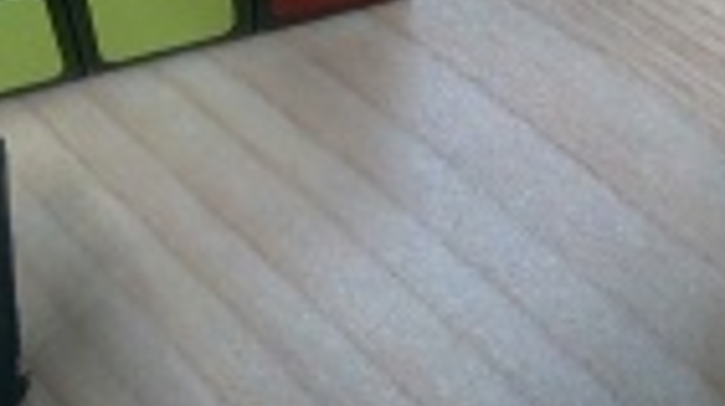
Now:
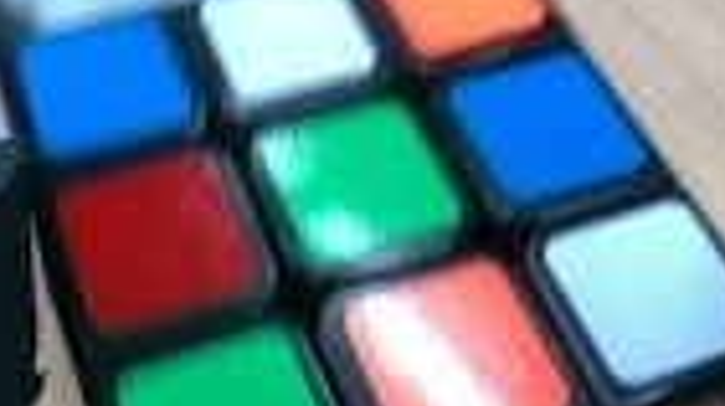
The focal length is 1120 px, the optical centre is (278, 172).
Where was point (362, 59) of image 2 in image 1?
out of view
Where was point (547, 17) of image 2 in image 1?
out of view
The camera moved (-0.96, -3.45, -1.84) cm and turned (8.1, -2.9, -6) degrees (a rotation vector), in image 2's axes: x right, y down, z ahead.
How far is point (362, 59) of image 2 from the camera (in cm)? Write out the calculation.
Match in image 1: out of view, so can't triangulate
Estimated depth ≈ 9.3 cm
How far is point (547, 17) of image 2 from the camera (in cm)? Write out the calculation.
Match in image 1: out of view, so can't triangulate
Estimated depth ≈ 9.6 cm
